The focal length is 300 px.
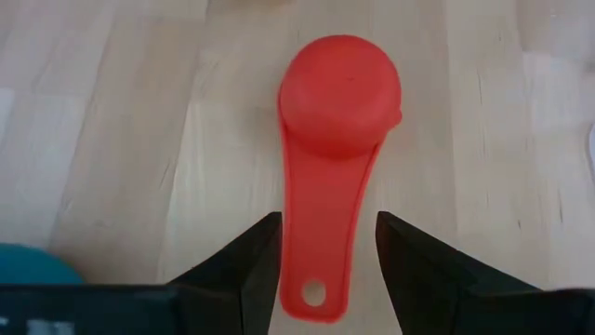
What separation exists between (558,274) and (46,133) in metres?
0.259

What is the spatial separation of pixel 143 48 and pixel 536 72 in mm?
223

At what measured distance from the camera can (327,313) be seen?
0.134 meters

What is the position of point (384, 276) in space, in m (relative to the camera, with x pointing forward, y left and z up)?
(0.096, -0.027, -0.034)

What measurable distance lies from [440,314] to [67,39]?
0.663 feet

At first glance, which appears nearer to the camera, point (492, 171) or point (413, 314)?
point (413, 314)

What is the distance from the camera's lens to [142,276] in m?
0.131

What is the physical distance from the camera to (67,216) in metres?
0.134

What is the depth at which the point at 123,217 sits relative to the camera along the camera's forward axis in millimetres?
136

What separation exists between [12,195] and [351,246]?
156mm

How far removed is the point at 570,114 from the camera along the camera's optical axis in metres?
0.171

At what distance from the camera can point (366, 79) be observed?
13.6 cm

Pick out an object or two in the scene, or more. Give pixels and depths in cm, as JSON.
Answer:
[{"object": "red cup", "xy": [337, 140], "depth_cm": 13.8}]

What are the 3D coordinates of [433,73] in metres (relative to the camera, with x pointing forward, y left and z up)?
(0.170, -0.076, 0.055)

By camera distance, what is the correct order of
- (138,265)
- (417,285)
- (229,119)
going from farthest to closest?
(229,119)
(138,265)
(417,285)

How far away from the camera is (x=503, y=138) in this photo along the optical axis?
0.164 metres

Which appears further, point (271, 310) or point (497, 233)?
point (497, 233)

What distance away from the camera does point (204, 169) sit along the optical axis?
14.5 centimetres
